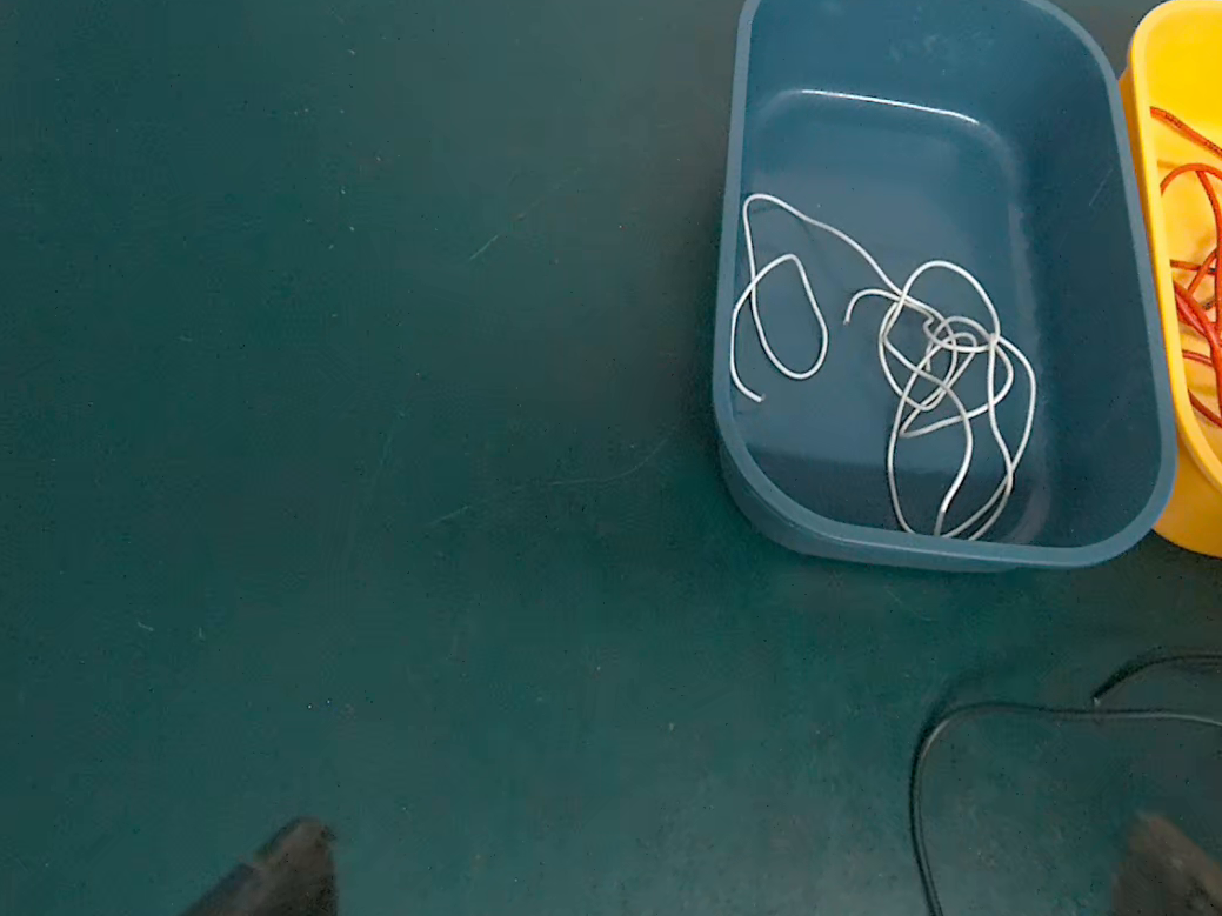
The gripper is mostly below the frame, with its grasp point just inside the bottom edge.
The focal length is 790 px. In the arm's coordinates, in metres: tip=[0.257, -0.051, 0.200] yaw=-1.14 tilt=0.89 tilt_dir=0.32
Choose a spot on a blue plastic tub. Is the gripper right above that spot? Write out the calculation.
Blue plastic tub: at (1119, 255)
Where the gripper would land: (635, 824)
Gap right in the picture ≈ 0.181 m
Gap up in the picture ≈ 0.188 m
Picture right, in the arm's axes = (cos(yaw), sin(yaw)) = (cos(-1.14), sin(-1.14)) = (0.418, -0.909)
Picture up, in the arm's axes = (-sin(yaw), cos(yaw)) = (0.909, 0.418)
Move = gap right × picture right + gap up × picture up = 0.181 × (0.418, -0.909) + 0.188 × (0.909, 0.418) = (0.247, -0.086) m
New position = tip + move = (0.257, -0.051) + (0.247, -0.086) = (0.504, -0.137) m
Length of the move = √(0.247² + (-0.086)²) = 0.262 m
Lined up (within 0.02 m)? 0.262 ≥ 0.02, so no
